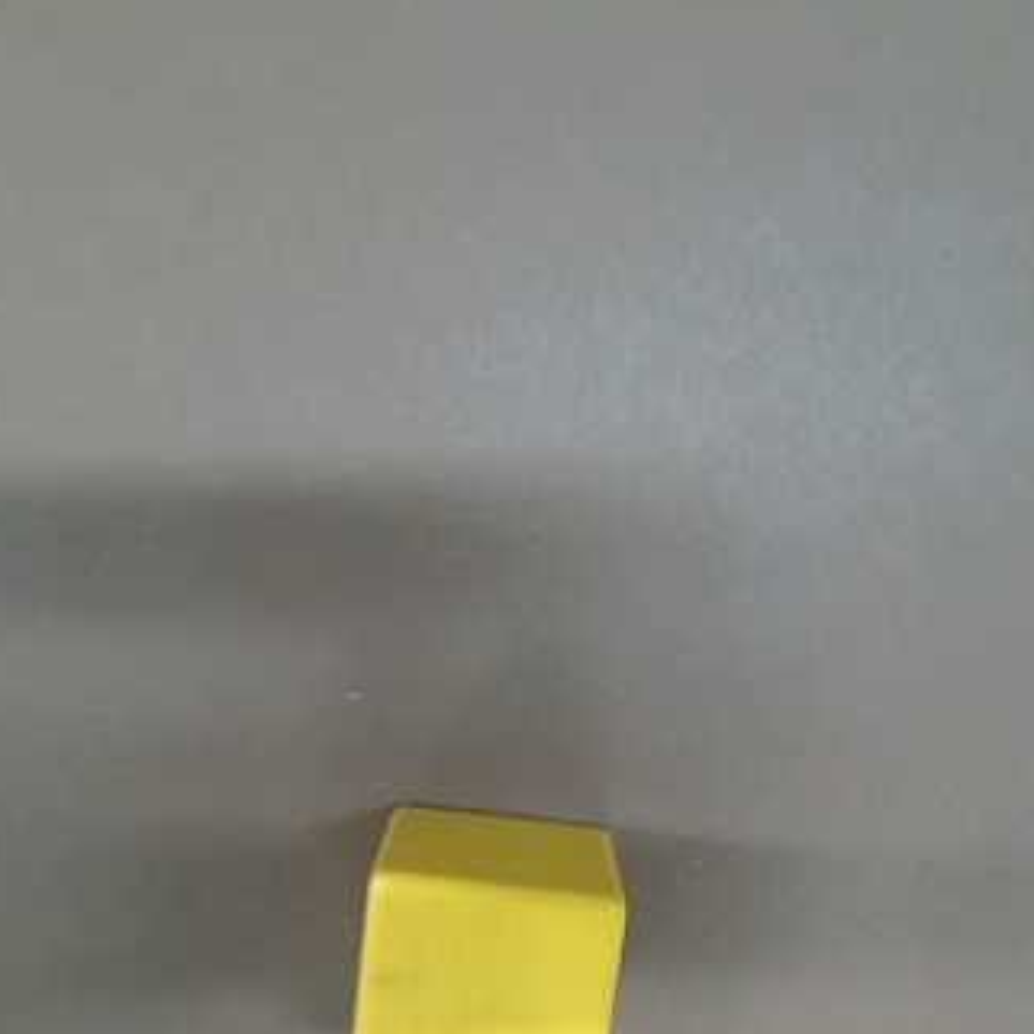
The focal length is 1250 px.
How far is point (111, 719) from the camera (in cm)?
27.6
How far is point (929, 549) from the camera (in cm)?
27.4
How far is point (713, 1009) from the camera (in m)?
0.291
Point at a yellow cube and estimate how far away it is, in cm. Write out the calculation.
Location: (481, 971)
Edges: (358, 956), (617, 985)
Size in pixels = √((617 - 358)² + (985 - 956)²) = 261 px
Actual size ≈ 5.0 cm
Distance = focal length × actual size / size in pixels = 1250 × 5.0 / 261 = 23.9 cm
